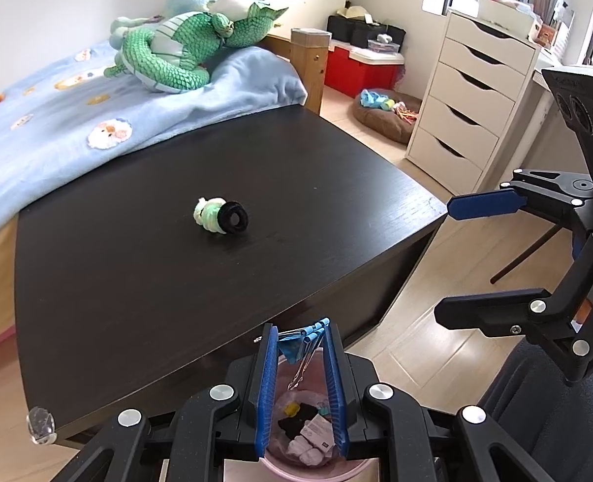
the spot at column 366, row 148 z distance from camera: 49.9 centimetres
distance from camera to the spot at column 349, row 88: 159.6 centimetres
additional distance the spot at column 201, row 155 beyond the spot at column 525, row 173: 27.5 centimetres
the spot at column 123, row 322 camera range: 25.8 centimetres
